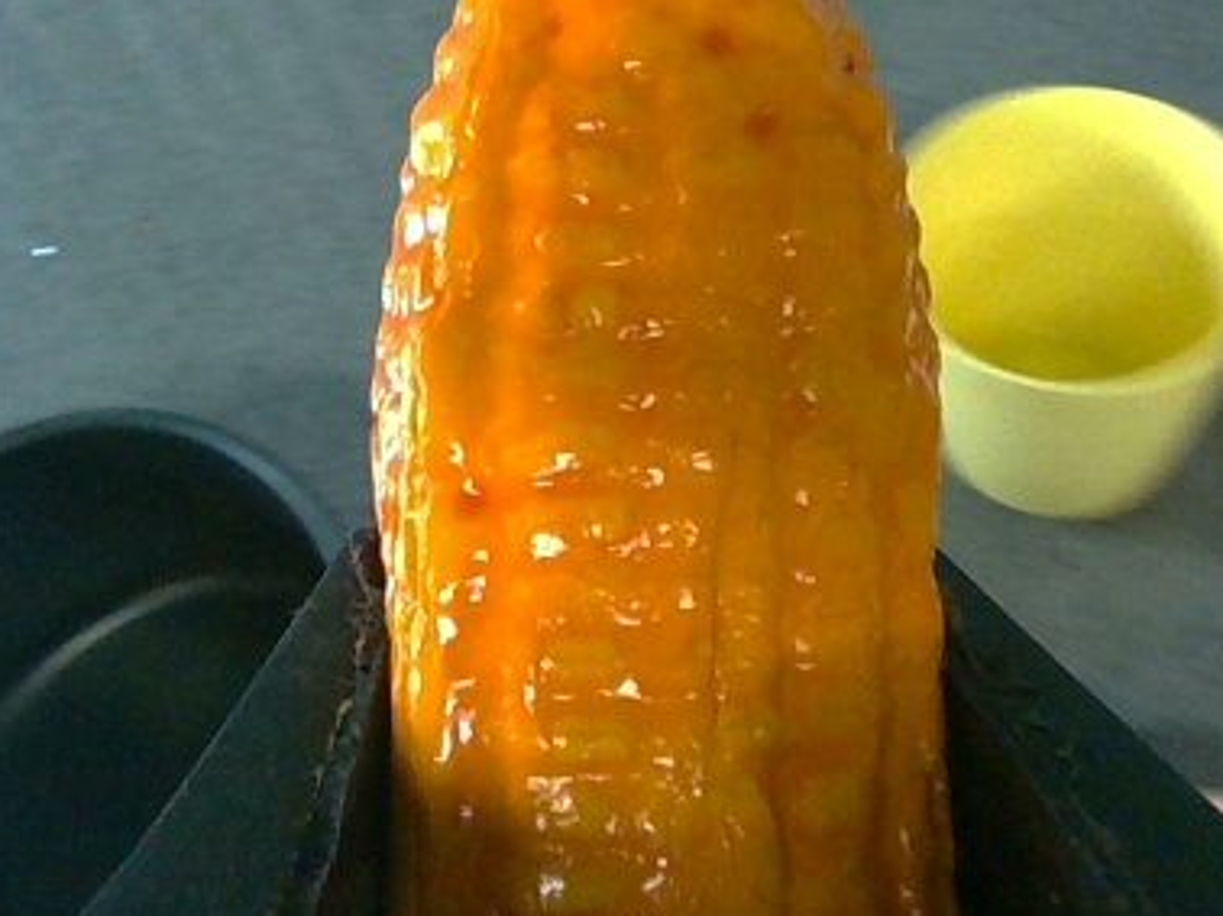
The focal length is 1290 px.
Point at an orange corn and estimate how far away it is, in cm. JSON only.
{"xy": [668, 419], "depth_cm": 7.5}
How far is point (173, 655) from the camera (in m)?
0.35
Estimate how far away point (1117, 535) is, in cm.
29.9
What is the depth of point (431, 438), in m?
0.08
